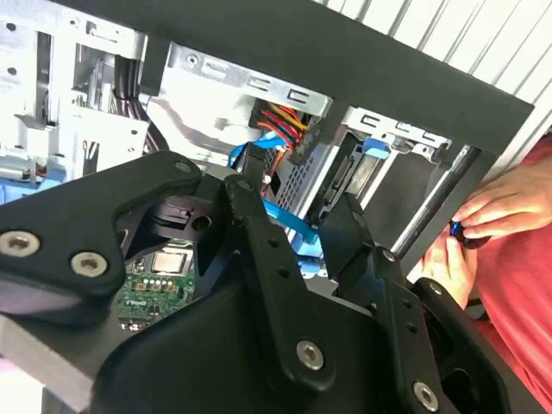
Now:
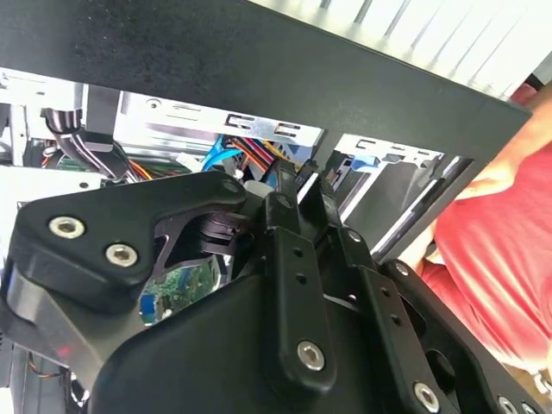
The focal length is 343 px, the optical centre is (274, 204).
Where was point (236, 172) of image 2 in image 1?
[265, 177]
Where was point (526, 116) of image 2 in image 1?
[527, 108]
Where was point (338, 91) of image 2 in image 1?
[339, 62]
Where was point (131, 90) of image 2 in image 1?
[177, 42]
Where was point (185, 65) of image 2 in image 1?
[217, 25]
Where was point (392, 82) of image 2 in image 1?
[387, 58]
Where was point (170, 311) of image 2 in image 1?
hidden
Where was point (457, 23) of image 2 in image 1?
[475, 62]
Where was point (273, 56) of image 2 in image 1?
[284, 24]
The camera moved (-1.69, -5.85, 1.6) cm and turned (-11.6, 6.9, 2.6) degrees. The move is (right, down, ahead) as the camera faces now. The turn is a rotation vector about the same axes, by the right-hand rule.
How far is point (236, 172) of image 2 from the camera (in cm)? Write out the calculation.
Same point in image 1: (265, 177)
Lens distortion: small
Without the rotation = (265, 177) rotated by (11.6, -6.9, -2.6) degrees = (219, 106)
Shift in y = 106 - 172 = -66 px
Pixels from centre = 106 - 204 = -98 px
Depth = (focal length * move down - pixels from centre * move ahead) / shift = (343 * (-5.85) - (-98) * 1.6) / (-66) = (-2006.55 - (-156.8)) / (-66) = -1849.75 / (-66) = 28.0 cm
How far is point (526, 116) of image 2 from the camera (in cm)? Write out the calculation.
Same point in image 1: (527, 108)
Lens distortion: small
Without the rotation = (527, 108) rotated by (11.6, -6.9, -2.6) degrees = (479, 28)
Shift in y = 28 - 116 = -88 px
Pixels from centre = 28 - 204 = -176 px
Depth = (focal length * move down - pixels from centre * move ahead) / shift = (343 * (-5.85) - (-176) * 1.6) / (-88) = (-2006.55 - (-281.6)) / (-88) = -1724.95 / (-88) = 19.6 cm
